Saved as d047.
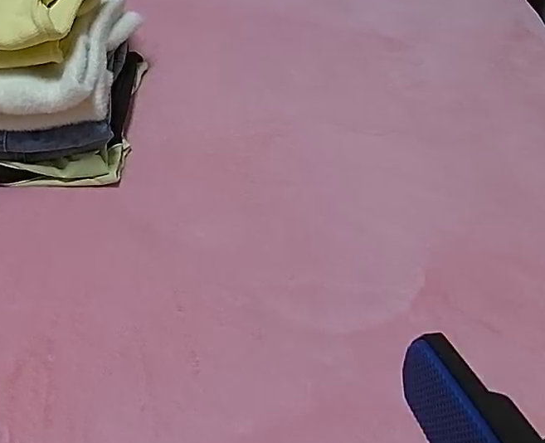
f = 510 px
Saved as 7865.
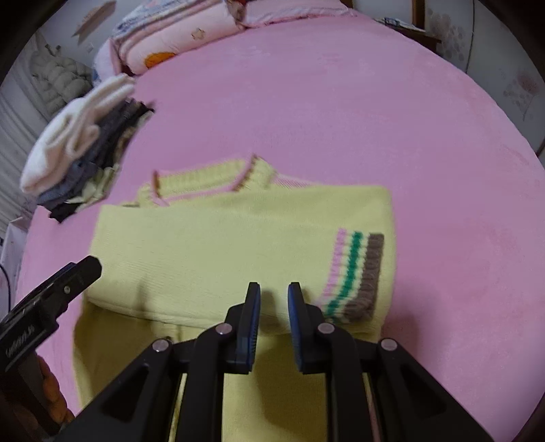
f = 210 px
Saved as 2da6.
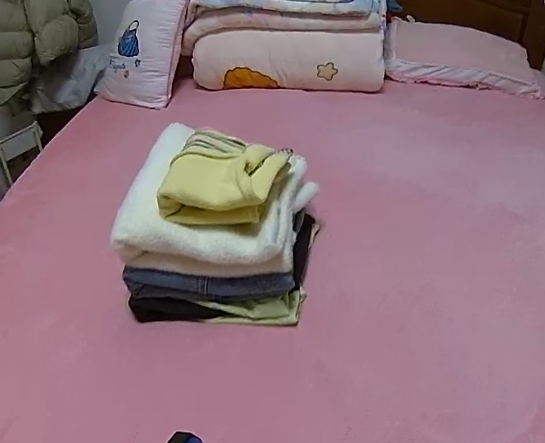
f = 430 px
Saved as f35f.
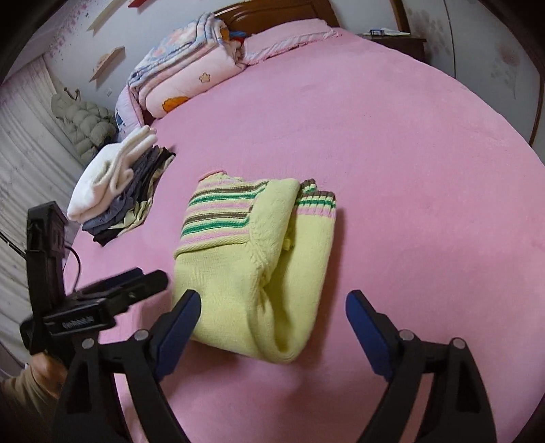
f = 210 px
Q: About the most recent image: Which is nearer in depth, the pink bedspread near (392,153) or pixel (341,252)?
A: pixel (341,252)
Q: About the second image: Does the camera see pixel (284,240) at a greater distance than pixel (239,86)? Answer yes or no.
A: no
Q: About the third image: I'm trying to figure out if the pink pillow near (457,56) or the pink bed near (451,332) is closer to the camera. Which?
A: the pink bed
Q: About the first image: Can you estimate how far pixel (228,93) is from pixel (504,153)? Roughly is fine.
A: 0.42 m
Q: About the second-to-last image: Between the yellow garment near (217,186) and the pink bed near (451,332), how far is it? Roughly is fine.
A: 0.40 m
